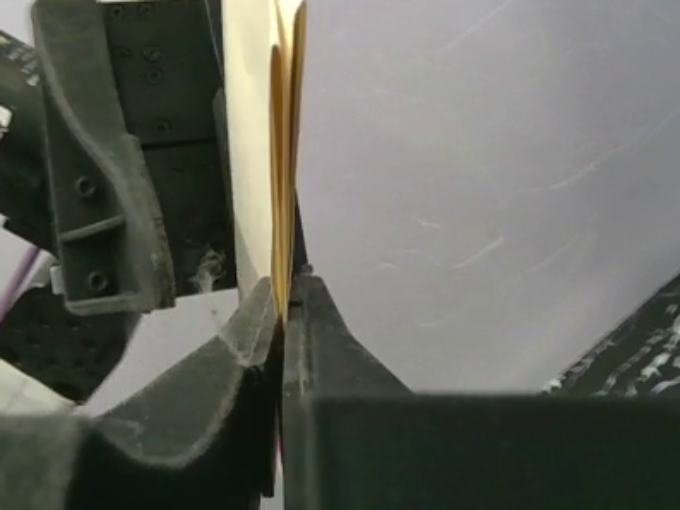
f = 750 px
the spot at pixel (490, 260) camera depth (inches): 31
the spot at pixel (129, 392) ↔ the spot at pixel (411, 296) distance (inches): 12
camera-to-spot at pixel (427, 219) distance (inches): 30
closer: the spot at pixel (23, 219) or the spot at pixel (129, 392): spot at pixel (23, 219)
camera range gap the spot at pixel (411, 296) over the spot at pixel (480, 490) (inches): 30
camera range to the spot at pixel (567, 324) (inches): 32
